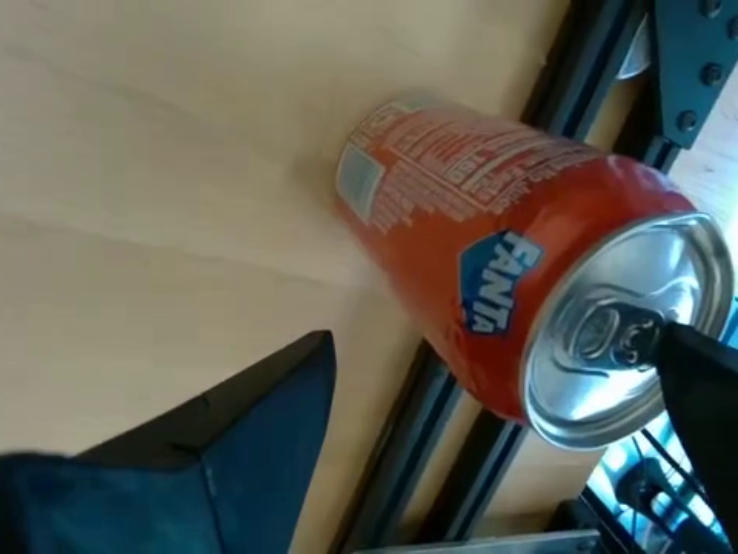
The Fanta can measures 0.05 m across.
In camera coordinates, the Fanta can has a depth of 0.09 m.
